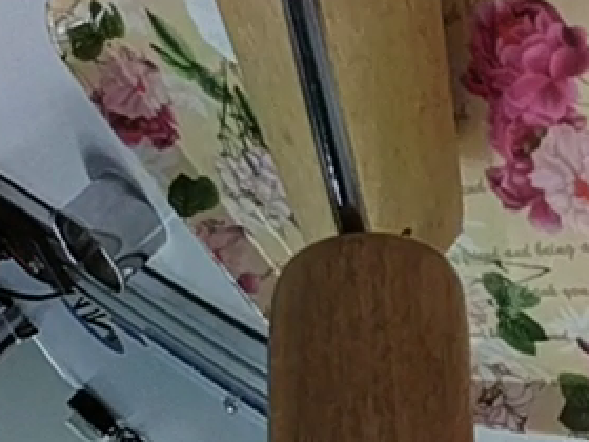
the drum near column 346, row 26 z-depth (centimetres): 11
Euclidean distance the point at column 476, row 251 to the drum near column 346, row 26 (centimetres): 11
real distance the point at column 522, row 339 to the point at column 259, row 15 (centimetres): 15
